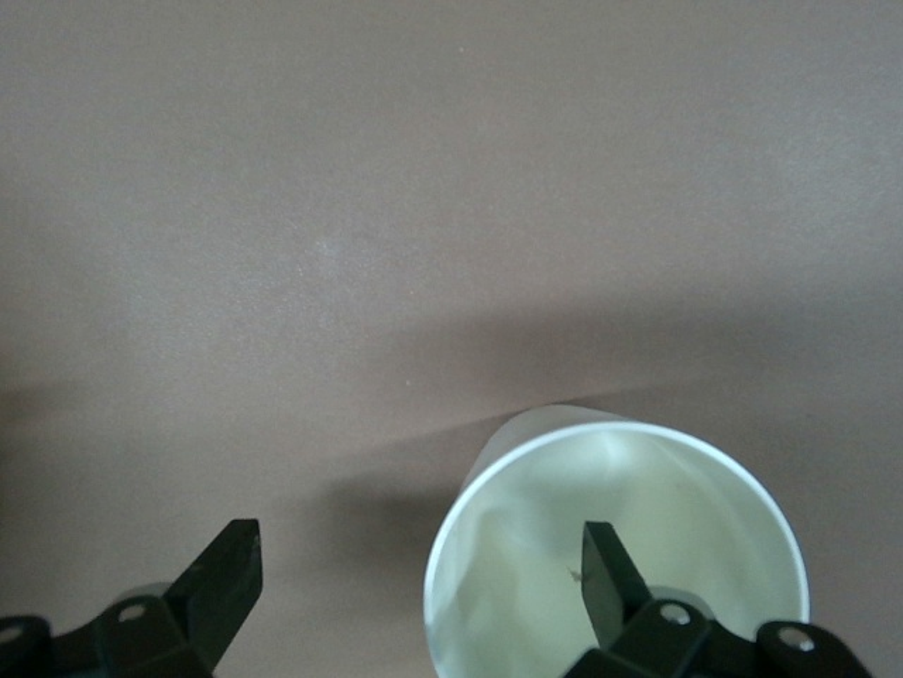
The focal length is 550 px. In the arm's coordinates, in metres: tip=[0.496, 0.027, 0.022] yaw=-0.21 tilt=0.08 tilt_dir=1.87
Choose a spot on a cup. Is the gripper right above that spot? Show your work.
Cup: at (703, 533)
Spot straight below the gripper: (430, 519)
Error right in the image ≈ 0.085 m
Error up in the image ≈ 0.003 m
Image right, in the arm's axes = (cos(yaw), sin(yaw)) = (cos(-0.21), sin(-0.21)) = (0.978, -0.208)
Image up, in the arm's axes = (-sin(yaw), cos(yaw)) = (0.208, 0.978)
Move = error right × image right + error up × image up = 0.085 × (0.978, -0.208) + 0.003 × (0.208, 0.978) = (0.084, -0.015) m
Target = tip + move = (0.496, 0.027) + (0.084, -0.015) = (0.580, 0.012) m
Distance to move = √(0.084² + (-0.015)²) = 0.085 m
Lined up (within 0.02 m)? 0.085 ≥ 0.02, so no
